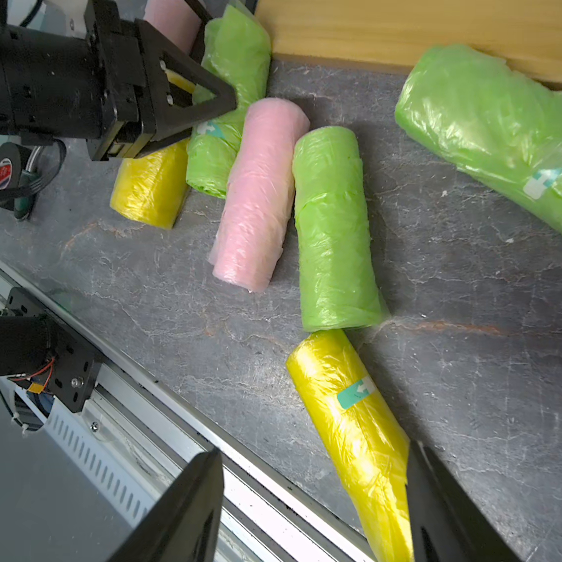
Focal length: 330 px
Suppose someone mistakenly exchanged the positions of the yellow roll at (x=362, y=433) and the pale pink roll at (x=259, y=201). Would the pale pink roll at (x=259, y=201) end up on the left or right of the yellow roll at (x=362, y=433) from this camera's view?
Right

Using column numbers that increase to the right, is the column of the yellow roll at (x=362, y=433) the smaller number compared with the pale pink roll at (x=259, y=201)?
No

